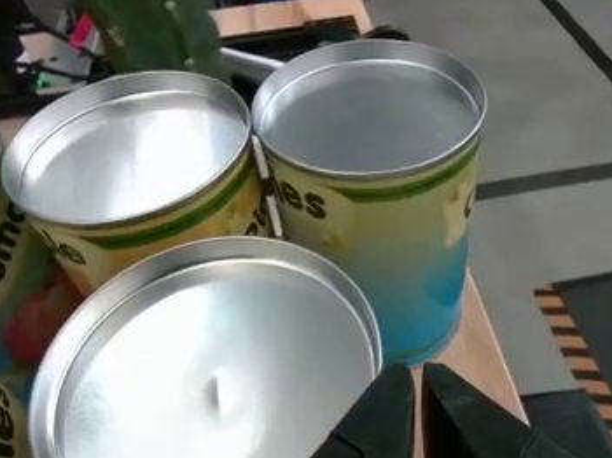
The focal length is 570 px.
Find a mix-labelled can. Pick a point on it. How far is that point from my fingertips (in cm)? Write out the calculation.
Where the fingertips would meet: pixel (428, 395), depth ≈ 10.9 cm
Mix-labelled can: pixel (369, 107), depth ≈ 17.7 cm
Forward = object depth - fingertip depth = 17.7 - 10.9 = 6.8 cm
Right of the fingertips ≈ -1.2 cm
Down from the fingertips ≈ -7.8 cm
Total distance = sqrt(forward^2 + right^2 + down^2) = sqrt(6.8^2 + (-1.2)^2 + (-7.8)^2) = 10.4 cm
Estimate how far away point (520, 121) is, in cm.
198.2
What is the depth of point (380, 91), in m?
0.181
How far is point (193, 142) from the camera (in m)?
0.166
